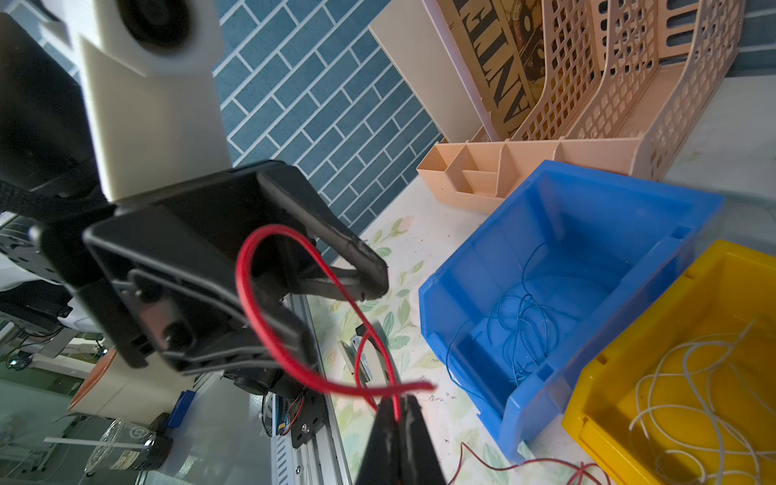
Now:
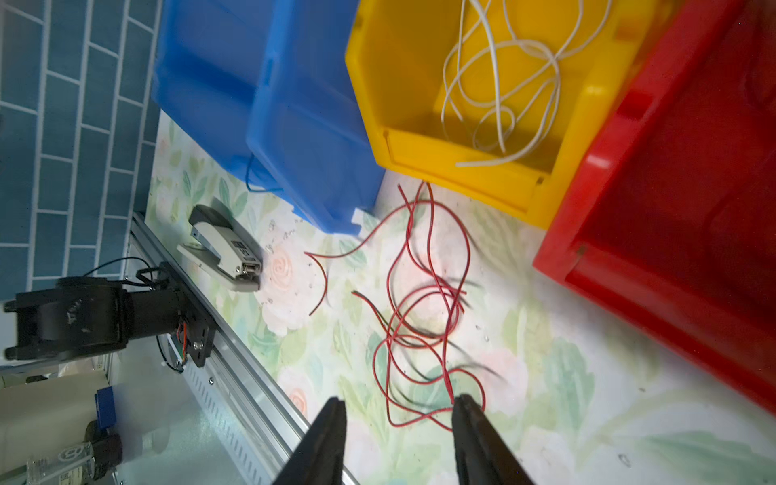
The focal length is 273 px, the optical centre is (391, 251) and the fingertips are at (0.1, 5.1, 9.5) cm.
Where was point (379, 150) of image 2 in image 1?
[571, 423]
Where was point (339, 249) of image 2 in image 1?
[483, 452]
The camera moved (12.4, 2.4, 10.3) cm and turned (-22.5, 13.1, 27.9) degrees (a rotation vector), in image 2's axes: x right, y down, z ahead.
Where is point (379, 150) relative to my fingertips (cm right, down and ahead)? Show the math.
In image 1: (571, 423)
Lens distortion: small
Corrected for the turn = (571, 423) rotated by (22.5, -13.1, -27.9) degrees = (505, 223)
Shift in x = 505 - 379 = 126 px
Pixels from centre = 505 - 391 = 114 px
Depth = (focal length * move right - pixels from centre * move ahead) / shift = (273 * 12.4 - 114 * 10.3) / 126 = (3385.2 - 1174.2) / 126 = 2211 / 126 = 17.5 cm
Right of the camera: about -0.8 cm
Down from the camera: about -6.1 cm
Offset = (right, down, depth) - fingertips = (-0.8, -6.1, 17.5) - (0.1, 5.1, 9.5) = (-0.9, -11.2, 8.0) cm
Is that point where the fingertips would close? no
